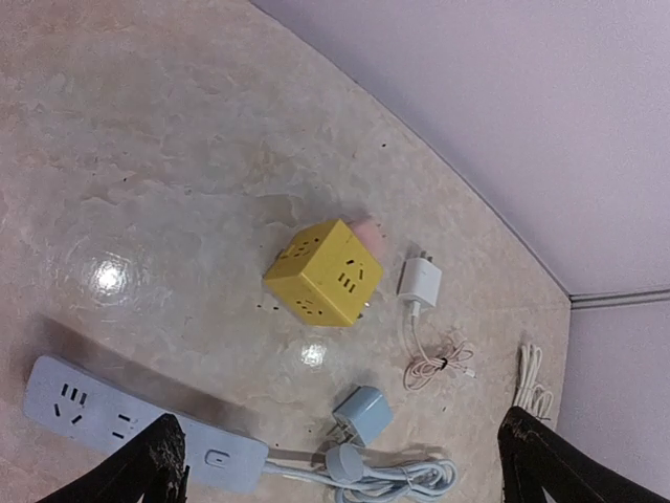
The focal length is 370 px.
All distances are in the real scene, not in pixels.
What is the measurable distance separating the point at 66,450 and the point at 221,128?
276 millimetres

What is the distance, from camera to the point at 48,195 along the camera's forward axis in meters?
0.198

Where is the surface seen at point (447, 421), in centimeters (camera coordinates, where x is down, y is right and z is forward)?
(21.3, 14.0, 41.7)

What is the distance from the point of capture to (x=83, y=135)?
0.216 metres

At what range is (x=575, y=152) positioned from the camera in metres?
0.415

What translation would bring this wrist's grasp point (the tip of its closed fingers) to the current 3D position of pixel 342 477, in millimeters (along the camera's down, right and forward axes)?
(143, 4, 184)

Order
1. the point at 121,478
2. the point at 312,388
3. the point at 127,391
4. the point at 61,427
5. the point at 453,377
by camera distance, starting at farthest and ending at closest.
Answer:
the point at 453,377 → the point at 312,388 → the point at 127,391 → the point at 61,427 → the point at 121,478

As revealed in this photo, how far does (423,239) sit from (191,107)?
29.1cm

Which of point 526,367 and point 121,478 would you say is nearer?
point 121,478

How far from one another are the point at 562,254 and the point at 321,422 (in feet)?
1.984

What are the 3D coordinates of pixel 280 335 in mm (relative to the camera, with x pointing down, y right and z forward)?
(69, -46, 297)

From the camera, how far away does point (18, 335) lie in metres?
0.173

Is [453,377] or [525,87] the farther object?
[453,377]

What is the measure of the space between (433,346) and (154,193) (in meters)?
0.337

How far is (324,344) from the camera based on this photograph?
0.323 meters

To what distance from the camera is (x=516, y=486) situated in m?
0.078

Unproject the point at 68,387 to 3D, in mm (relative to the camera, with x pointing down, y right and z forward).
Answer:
(81, -160, 171)

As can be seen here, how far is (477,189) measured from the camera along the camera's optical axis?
0.557m

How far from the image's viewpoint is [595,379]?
27.82 inches

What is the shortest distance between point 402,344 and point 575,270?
21.82 inches

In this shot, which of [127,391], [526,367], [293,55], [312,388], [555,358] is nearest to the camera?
[127,391]

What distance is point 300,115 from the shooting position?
34.3 centimetres

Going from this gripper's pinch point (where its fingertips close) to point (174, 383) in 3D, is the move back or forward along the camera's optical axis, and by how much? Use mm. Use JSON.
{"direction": "forward", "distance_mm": 143}

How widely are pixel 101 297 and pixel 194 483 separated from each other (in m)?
0.155

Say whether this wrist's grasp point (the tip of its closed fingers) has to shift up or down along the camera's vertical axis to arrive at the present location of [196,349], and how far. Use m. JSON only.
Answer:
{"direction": "down", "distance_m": 0.021}

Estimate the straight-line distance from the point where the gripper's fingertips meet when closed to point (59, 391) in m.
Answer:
0.184

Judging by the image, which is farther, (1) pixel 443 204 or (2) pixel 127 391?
(1) pixel 443 204
